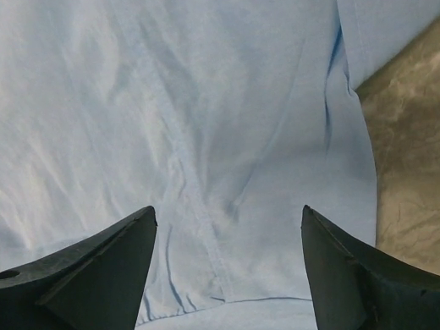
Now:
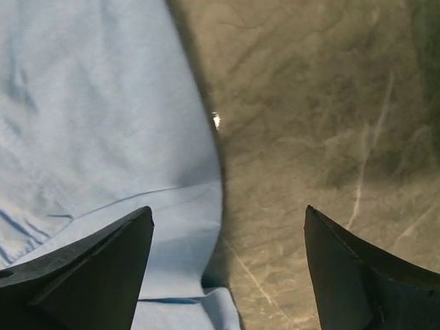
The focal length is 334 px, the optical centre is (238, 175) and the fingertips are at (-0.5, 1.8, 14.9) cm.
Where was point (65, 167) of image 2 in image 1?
[241, 267]
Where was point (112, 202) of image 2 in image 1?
[263, 298]
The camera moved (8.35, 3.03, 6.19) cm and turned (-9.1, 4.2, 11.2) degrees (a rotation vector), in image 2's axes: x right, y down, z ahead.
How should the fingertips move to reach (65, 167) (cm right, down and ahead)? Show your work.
Match in image 1: (241, 267)
Lens distortion: small
With the camera's turn undone = (241, 267) rotated by (9.1, -4.2, -11.2) degrees = (229, 212)
Disparity in x = 229 - 65 = 164 px
Pixels from centre = 229 - 238 = -9 px
Depth = (focal length * move right - pixels from centre * move ahead) / disparity = (334 * 8.35 - (-9) * 6.19) / 164 = (2788.9 - (-55.71)) / 164 = 2844.61 / 164 = 17.3 cm
Right of the camera = (x - centre x) * depth / focal length = (65 - 238) * 17.3 / 334 = -9.0 cm
Down from the camera = (y - centre y) * depth / focal length = (167 - 175) * 17.3 / 334 = -0.4 cm
From the fingertips = (right, down, depth) - fingertips = (-9.0, -0.4, 17.3) - (-0.5, 1.8, 14.9) = (-8.5, -2.2, 2.4) cm
Is that point where the fingertips would close? no
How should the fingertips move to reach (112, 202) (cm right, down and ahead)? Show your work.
Match in image 1: (263, 298)
Lens distortion: small
With the camera's turn undone = (263, 298) rotated by (9.1, -4.2, -11.2) degrees = (255, 236)
Disparity in x = 255 - 112 = 143 px
Pixels from centre = 255 - 238 = 17 px
Depth = (focal length * move right - pixels from centre * move ahead) / disparity = (334 * 8.35 - 17 * 6.19) / 143 = (2788.9 - 105.23) / 143 = 2683.67 / 143 = 18.8 cm
Right of the camera = (x - centre x) * depth / focal length = (112 - 238) * 18.8 / 334 = -7.1 cm
Down from the camera = (y - centre y) * depth / focal length = (202 - 175) * 18.8 / 334 = 1.5 cm
From the fingertips = (right, down, depth) - fingertips = (-7.1, 1.5, 18.8) - (-0.5, 1.8, 14.9) = (-6.6, -0.3, 3.9) cm
Is that point where the fingertips would close? no
